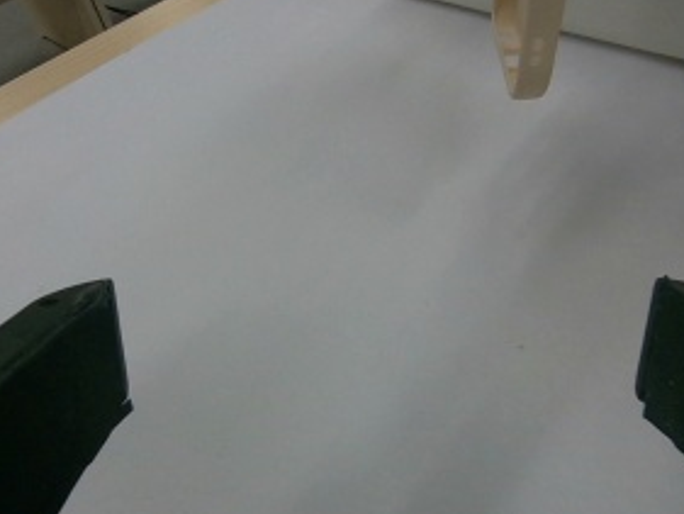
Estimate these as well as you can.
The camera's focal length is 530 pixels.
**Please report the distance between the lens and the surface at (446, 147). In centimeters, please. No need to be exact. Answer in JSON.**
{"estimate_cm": 29}

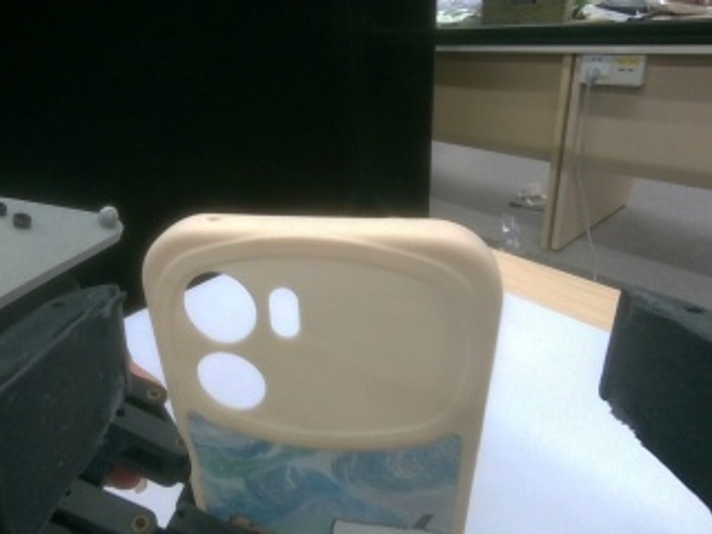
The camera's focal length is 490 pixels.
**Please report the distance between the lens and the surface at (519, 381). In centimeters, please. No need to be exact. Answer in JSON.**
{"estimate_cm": 36}

